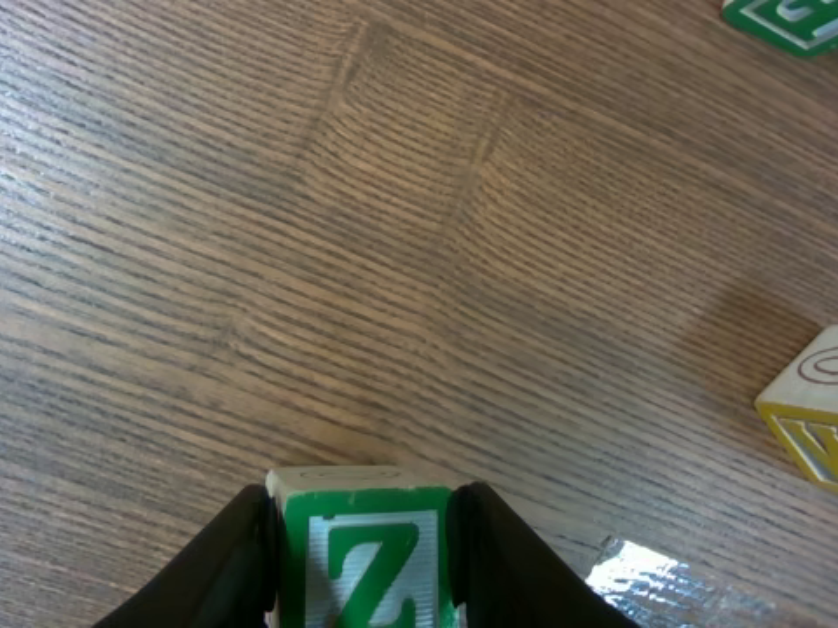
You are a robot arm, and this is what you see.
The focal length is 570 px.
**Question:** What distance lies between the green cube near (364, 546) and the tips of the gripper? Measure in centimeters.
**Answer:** ~0.9 cm

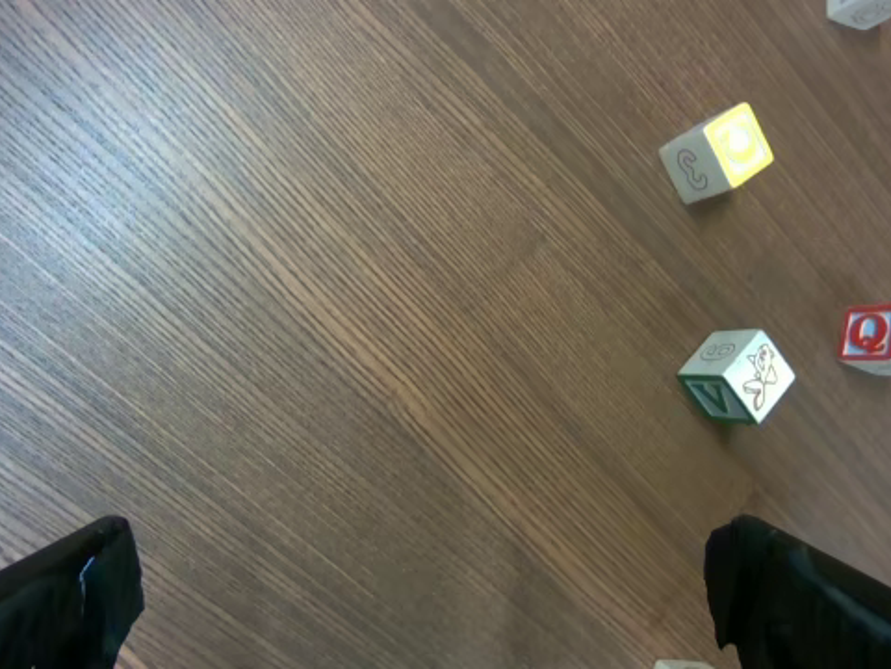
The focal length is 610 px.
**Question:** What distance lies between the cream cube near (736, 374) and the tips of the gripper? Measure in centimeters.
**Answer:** ~20.9 cm

